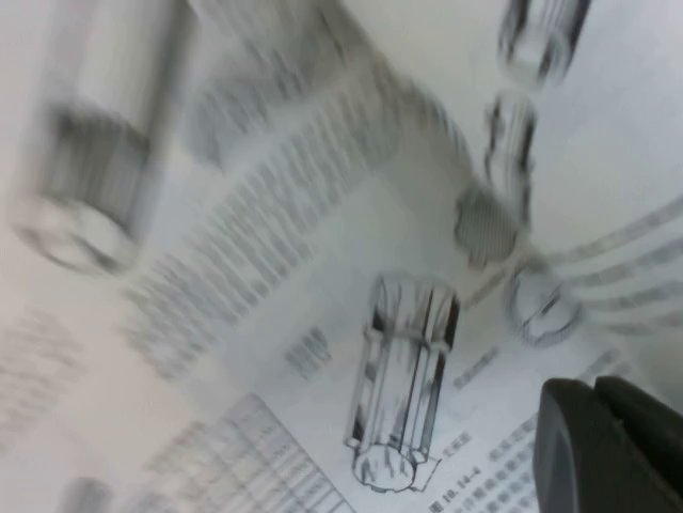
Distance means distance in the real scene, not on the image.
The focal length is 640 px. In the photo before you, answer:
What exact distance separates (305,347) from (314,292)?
0.045 ft

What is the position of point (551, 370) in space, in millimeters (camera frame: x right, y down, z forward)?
(51, 25, 155)

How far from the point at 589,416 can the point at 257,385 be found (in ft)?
0.27

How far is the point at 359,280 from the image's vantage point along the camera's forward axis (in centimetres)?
16.0

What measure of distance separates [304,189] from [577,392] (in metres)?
0.09

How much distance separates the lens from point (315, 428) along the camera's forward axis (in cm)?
15.7

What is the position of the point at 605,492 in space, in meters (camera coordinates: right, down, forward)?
(0.031, 0.027, 0.076)

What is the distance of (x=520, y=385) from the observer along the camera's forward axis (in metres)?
0.15

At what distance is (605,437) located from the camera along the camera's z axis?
8.9 centimetres

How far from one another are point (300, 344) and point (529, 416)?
0.06 metres

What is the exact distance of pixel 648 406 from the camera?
0.10 m

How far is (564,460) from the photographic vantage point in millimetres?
96

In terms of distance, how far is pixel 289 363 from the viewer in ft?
0.51

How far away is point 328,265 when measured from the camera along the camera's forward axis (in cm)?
16.1

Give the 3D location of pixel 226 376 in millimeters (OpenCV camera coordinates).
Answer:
(-27, 27, 155)

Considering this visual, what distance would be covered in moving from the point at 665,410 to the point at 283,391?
8.6cm

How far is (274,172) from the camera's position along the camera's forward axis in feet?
0.54
